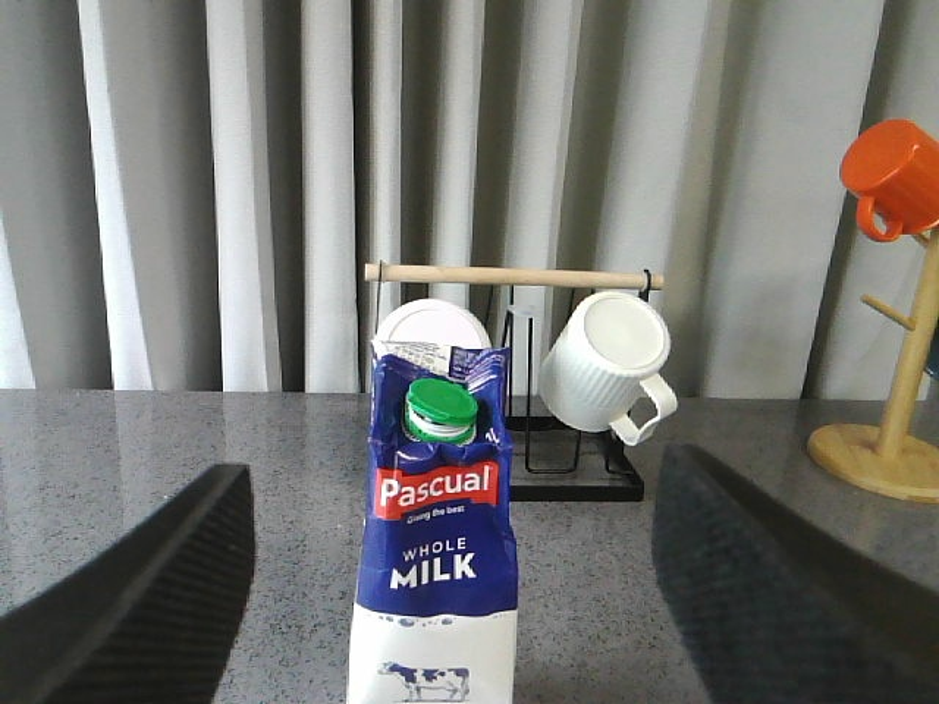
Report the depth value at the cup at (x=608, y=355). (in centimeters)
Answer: 53
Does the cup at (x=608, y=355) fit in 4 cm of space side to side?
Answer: no
